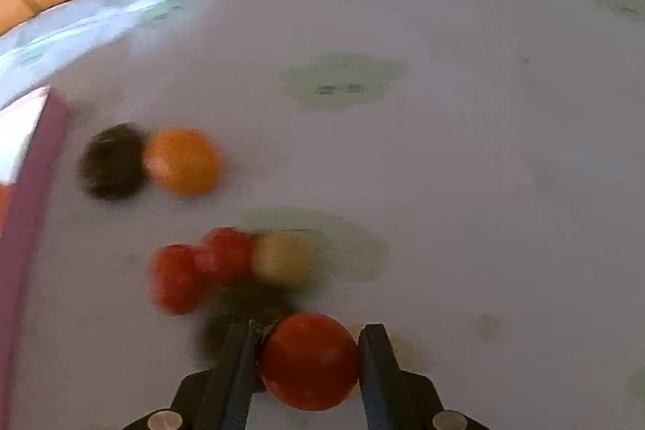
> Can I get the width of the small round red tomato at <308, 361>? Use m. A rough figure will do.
0.03 meters
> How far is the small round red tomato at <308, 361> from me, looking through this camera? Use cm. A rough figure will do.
11 centimeters
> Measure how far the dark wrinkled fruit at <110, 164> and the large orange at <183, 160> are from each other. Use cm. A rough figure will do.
5 centimeters
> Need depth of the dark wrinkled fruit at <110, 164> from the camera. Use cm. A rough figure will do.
23 centimeters
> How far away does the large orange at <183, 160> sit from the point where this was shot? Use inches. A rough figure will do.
8 inches
